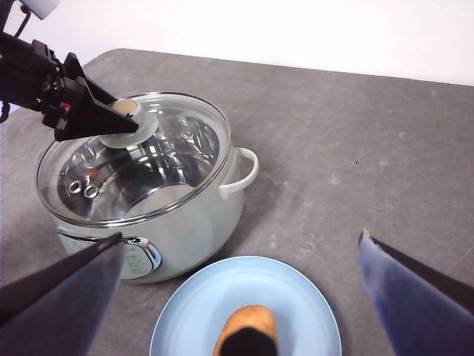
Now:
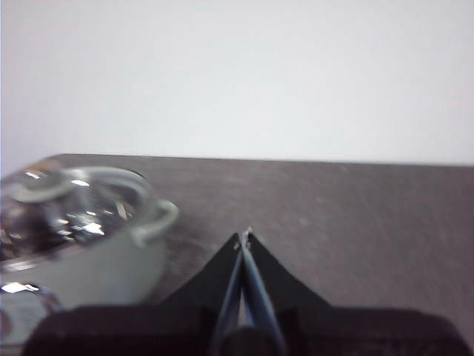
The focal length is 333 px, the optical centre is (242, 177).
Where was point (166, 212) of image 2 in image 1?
[247, 160]
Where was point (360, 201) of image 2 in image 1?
[449, 140]
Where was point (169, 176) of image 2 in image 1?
[233, 87]
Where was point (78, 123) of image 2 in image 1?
[131, 15]
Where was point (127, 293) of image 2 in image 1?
[212, 238]
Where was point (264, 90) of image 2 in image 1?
out of view
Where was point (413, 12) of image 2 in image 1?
out of view
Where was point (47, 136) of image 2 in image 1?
[101, 28]
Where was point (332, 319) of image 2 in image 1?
on the gripper
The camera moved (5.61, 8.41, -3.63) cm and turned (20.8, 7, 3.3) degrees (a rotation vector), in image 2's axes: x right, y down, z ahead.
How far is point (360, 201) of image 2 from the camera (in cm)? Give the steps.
Match in image 1: (449, 140)
Lens distortion: small
Without the rotation = (449, 140) rotated by (-20.8, -7, -3.3) degrees = (401, 251)
Shift in y = 251 - 201 = 50 px
Pixels from centre = 251 - 177 = 74 px
Depth = (focal length * move down - pixels from centre * move ahead) / shift = (333 * 8.41 - 74 * (-3.63)) / 50 = (2800.53 - (-268.62)) / 50 = 3069.15 / 50 = 61.4 cm
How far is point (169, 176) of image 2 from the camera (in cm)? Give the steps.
Match in image 1: (233, 87)
Lens distortion: small
Without the rotation = (233, 87) rotated by (-20.8, -7, -3.3) degrees = (191, 212)
Shift in y = 212 - 176 = 36 px
Pixels from centre = 212 - 177 = 35 px
Depth = (focal length * move down - pixels from centre * move ahead) / shift = (333 * 8.41 - 35 * (-3.63)) / 36 = (2800.53 - (-127.05)) / 36 = 2927.58 / 36 = 81.3 cm
